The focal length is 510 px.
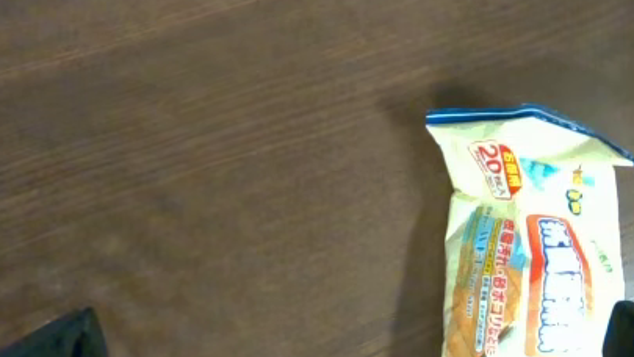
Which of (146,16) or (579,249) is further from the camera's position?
(146,16)

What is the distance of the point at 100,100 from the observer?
35.5cm

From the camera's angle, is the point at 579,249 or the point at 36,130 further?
the point at 36,130

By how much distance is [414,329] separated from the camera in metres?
0.34

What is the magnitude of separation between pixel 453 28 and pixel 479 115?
75mm

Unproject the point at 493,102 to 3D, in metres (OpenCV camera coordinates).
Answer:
(0.126, -0.054, 0.350)

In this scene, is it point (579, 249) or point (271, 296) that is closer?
point (579, 249)

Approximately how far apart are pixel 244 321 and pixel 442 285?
134mm

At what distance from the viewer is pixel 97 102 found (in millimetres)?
355

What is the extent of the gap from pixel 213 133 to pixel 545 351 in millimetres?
248

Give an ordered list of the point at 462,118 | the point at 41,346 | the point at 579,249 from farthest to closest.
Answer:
1. the point at 462,118
2. the point at 579,249
3. the point at 41,346

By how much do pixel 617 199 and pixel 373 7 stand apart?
0.22 m

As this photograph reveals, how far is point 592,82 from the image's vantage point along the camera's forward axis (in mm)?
349

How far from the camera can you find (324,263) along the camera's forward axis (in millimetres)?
346

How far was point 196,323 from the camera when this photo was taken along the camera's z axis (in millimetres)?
345

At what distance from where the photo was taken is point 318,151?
0.35 metres

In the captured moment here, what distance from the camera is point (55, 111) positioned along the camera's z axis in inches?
13.97

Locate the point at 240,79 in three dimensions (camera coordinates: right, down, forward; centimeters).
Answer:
(-5.2, -6.9, 35.3)

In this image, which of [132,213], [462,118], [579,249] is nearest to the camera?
[579,249]

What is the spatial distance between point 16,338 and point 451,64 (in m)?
0.34

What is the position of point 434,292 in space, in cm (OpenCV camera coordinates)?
(8.0, 7.7, 34.3)

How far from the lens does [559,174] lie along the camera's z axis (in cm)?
30.8

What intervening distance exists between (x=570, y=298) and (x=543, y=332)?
0.03 meters
